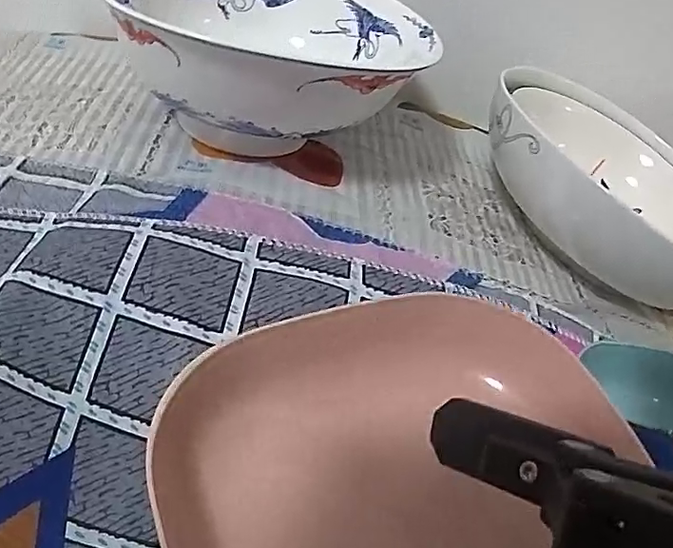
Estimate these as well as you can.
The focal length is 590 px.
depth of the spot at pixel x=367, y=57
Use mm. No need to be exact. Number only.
346

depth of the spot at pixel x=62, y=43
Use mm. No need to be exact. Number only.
361

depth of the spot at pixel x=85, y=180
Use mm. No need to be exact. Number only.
252

